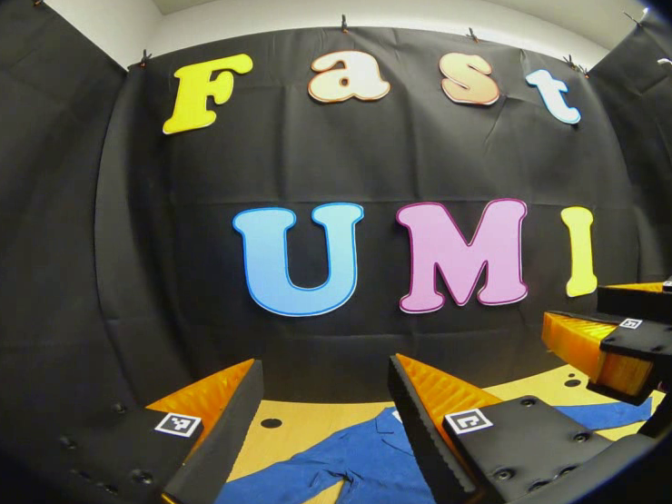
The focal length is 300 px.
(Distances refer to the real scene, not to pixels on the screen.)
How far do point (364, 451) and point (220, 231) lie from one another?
0.721 m

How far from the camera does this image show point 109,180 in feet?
2.265

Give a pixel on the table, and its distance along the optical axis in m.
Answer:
[285, 439], 0.541 m

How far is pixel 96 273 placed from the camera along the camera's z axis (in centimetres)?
65.6

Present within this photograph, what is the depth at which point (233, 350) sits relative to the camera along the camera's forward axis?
0.761m

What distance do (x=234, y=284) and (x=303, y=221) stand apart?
0.272 m

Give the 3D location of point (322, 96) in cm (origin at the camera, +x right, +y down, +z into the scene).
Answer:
(-3.3, -51.6, 73.9)

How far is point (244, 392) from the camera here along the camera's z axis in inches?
4.23

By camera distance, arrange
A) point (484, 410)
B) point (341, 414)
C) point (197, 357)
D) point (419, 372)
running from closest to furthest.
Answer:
point (484, 410) → point (419, 372) → point (341, 414) → point (197, 357)

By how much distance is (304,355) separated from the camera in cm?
75.2

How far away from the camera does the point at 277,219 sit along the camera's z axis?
2.425ft

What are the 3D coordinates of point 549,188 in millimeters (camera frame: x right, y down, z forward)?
(684, -215, 719)

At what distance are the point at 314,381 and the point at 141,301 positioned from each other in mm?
591

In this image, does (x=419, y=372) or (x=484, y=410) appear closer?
(x=484, y=410)

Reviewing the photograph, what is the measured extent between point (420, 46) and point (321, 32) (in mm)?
350

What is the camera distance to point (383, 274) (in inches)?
29.13

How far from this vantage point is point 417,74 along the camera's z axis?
728mm
